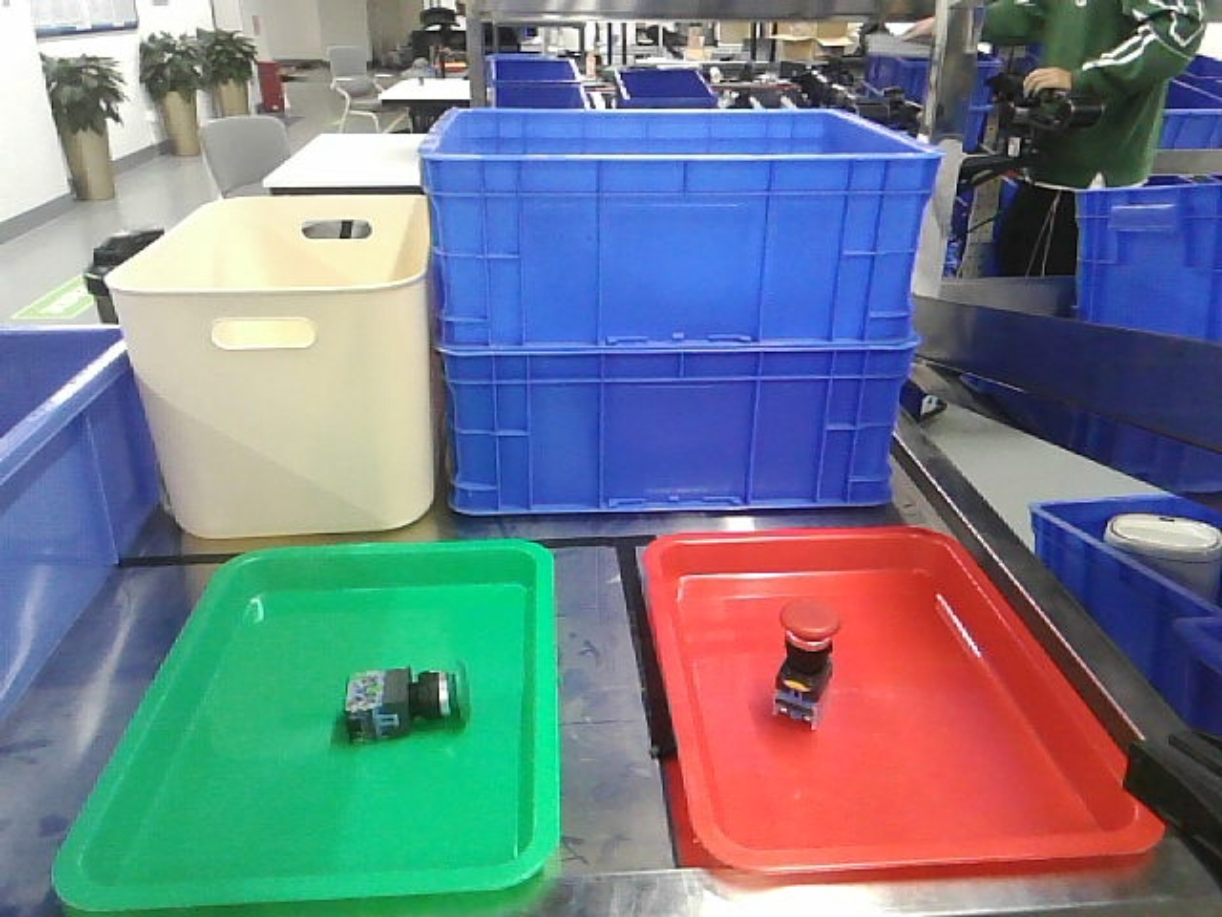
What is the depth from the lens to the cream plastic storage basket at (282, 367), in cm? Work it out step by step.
True size: about 24.1 cm
Opposite edges: (132, 370), (432, 364)
Size in the image = sqrt((432 - 132)^2 + (370 - 364)^2) = 300 px
Focal length: about 940 px
Depth = focal length * true size / size in the image = 940 * 24.1 / 300 = 75.5 cm
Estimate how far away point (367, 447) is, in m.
0.791
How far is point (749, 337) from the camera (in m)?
0.807
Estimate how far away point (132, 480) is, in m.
0.816
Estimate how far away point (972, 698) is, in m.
0.651
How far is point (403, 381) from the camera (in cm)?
77.9
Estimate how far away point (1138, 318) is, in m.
0.990
